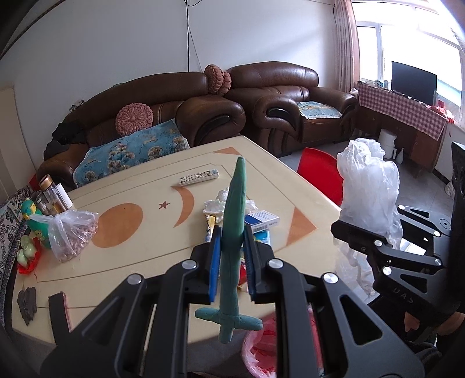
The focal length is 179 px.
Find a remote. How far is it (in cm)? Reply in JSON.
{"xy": [199, 177], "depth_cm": 60.6}
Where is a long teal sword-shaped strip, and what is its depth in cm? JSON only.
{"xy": [234, 221], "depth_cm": 10.8}
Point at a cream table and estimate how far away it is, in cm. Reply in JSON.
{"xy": [151, 232], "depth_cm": 44.1}
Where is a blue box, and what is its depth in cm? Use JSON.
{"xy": [261, 219], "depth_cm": 39.3}
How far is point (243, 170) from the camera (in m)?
0.106
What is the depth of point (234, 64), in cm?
175.5
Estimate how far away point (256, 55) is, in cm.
176.3
